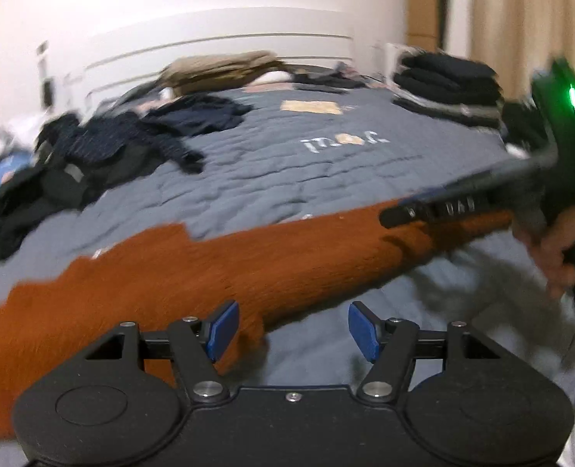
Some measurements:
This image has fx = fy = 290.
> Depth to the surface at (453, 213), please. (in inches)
About 6.2in.
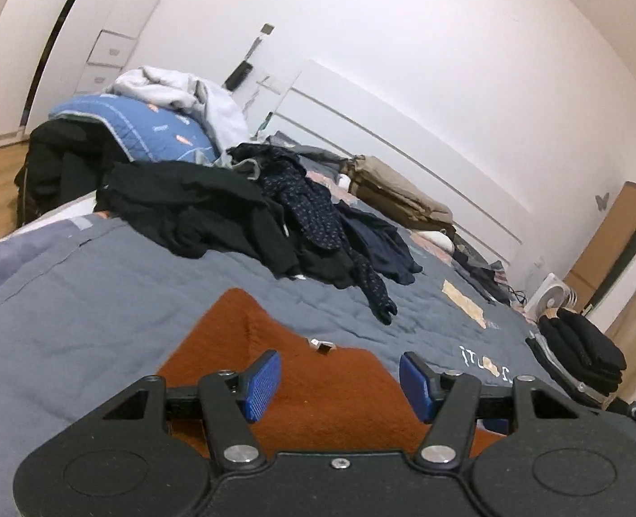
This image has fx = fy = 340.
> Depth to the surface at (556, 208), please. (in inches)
About 71.1in.
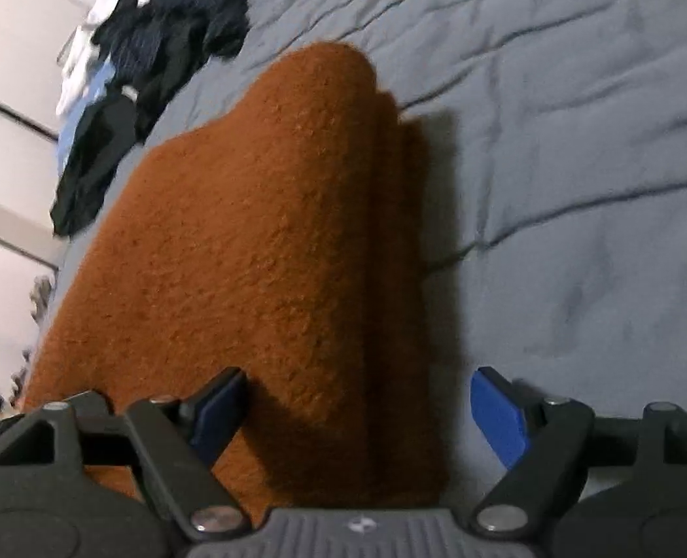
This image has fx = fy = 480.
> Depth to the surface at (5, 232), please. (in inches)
About 71.0in.
